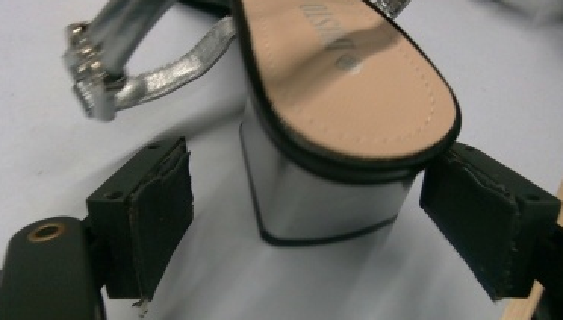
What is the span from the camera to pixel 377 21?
10.1 cm

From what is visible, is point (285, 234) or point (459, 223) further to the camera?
point (285, 234)

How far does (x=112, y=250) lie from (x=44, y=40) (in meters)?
0.129

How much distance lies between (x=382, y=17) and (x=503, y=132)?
0.092 m

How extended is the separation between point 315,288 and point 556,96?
0.167 meters

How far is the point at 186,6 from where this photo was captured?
0.171 metres

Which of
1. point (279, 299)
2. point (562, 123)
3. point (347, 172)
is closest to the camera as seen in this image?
point (347, 172)

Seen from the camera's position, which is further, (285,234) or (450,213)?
(285,234)

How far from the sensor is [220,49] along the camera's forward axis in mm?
108

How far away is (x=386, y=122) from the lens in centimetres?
7.5

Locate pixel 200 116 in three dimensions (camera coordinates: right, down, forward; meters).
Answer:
(-0.033, -0.018, 0.136)

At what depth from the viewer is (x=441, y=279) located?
0.364 feet

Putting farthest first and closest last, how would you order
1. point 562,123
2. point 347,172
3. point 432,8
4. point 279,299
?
point 432,8 → point 562,123 → point 279,299 → point 347,172

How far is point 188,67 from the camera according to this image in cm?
10.4

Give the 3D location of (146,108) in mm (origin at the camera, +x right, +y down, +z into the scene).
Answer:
(-55, -21, 135)

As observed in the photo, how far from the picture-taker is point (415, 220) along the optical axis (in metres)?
0.122

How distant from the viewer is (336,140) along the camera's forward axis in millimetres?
70

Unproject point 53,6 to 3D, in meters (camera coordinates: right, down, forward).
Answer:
(-0.110, -0.074, 0.159)

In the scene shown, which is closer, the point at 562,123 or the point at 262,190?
the point at 262,190

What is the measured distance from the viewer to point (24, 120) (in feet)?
0.409

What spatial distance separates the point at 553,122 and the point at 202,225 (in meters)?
0.173

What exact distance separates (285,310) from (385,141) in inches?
2.41

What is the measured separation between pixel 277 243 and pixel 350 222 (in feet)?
0.083
